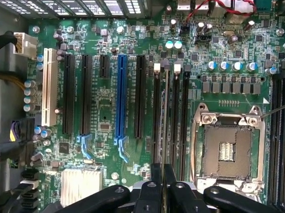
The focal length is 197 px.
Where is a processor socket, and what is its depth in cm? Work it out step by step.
Location: (228, 146)
Endpoints: (201, 150), (264, 153)
Span in the image = √((264 - 201)² + (153 - 150)²) = 63 px
Actual span ≈ 6.6 cm
Distance = focal length × actual span / span in the image = 197 × 6.6 / 63 = 20.6 cm
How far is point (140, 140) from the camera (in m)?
0.220
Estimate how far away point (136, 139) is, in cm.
22.0
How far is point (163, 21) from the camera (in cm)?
21.7
